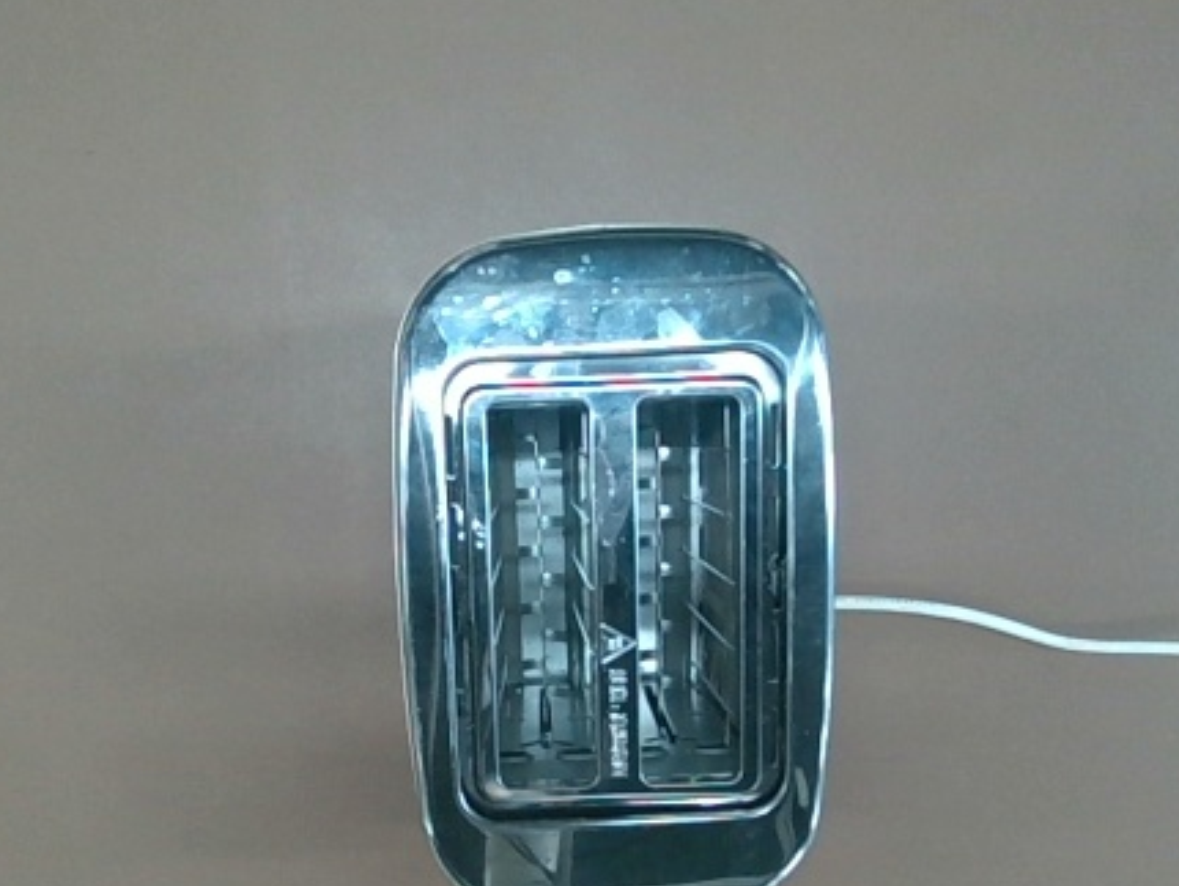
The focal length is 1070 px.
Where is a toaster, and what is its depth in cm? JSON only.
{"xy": [607, 569], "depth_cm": 37.7}
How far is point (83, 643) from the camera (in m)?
0.57
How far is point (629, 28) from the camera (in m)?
0.52
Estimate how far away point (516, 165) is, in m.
0.53
